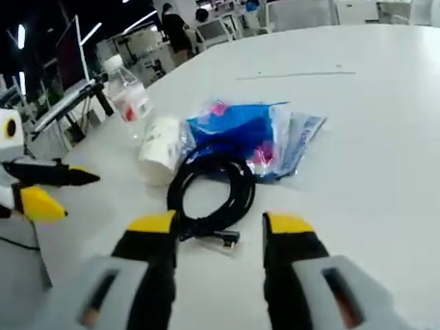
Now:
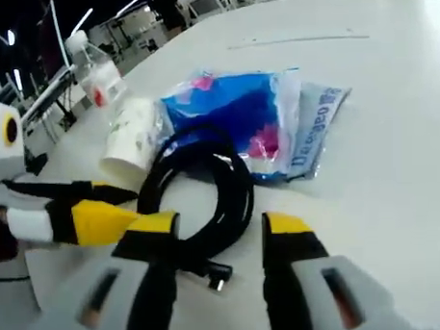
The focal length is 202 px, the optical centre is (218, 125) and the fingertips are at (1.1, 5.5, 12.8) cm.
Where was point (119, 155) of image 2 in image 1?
[157, 159]
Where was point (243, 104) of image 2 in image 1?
[250, 126]
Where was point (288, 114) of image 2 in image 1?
[280, 134]
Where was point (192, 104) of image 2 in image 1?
[210, 124]
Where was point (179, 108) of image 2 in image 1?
[200, 127]
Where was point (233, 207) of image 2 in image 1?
[240, 197]
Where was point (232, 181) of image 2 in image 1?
[241, 180]
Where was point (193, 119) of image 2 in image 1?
[211, 136]
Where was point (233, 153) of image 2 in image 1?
[242, 161]
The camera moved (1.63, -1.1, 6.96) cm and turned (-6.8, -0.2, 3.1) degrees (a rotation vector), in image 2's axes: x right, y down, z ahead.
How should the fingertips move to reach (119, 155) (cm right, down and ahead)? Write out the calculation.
In image 1: (157, 159)
Lens distortion: too large to triangulate
Depth ≈ 16.8 cm
Right of the camera ≈ -9.0 cm
Down from the camera ≈ 2.8 cm
From the fingertips = (right, down, depth) − fingertips = (-9.0, 2.8, 16.8) − (1.1, 5.5, 12.8) = (-10.1, -2.7, 4.0) cm
Between the fingers? no
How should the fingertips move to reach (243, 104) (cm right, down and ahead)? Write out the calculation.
In image 1: (250, 126)
Lens distortion: small
Without the rotation = (250, 126) rotated by (6.8, 0.2, -3.1) degrees = (250, 100)
Shift in x = 250 − 243 = 7 px, too small to triangulate
Depth ≈ 16.0 cm
Right of the camera = (x − centre x) × depth ÷ focal length = (243 − 218) × 16.0 ÷ 202 = 2.0 cm
Down from the camera = (y − centre y) × depth ÷ focal length = (104 − 125) × 16.0 ÷ 202 = -1.7 cm
From the fingertips = (right, down, depth) − fingertips = (2.0, -1.7, 16.0) − (1.1, 5.5, 12.8) = (0.9, -7.2, 3.2) cm
Between the fingers? no
